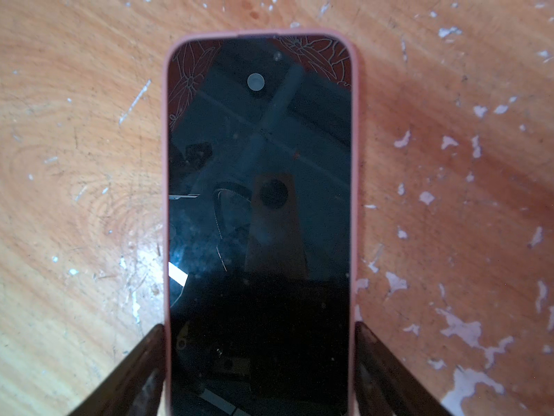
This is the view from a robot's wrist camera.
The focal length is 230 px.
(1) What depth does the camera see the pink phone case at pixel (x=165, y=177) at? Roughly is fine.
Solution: ~4 in.
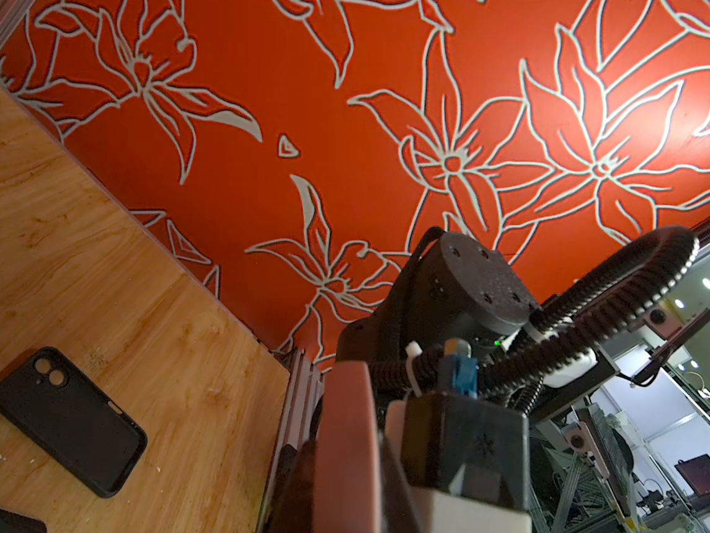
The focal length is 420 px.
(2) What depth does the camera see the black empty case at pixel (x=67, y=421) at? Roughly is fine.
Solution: ~17 in.
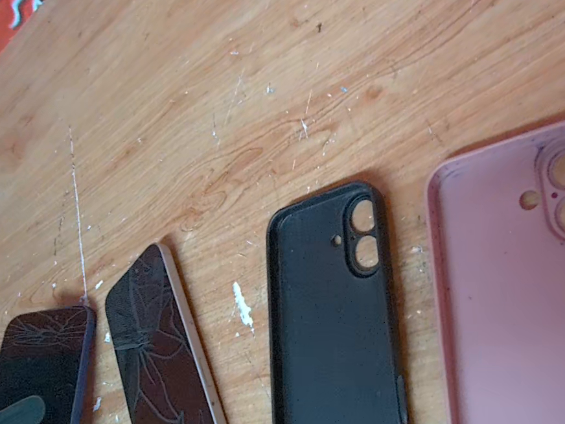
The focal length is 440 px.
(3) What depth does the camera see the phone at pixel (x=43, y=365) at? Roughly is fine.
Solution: ~14 in.
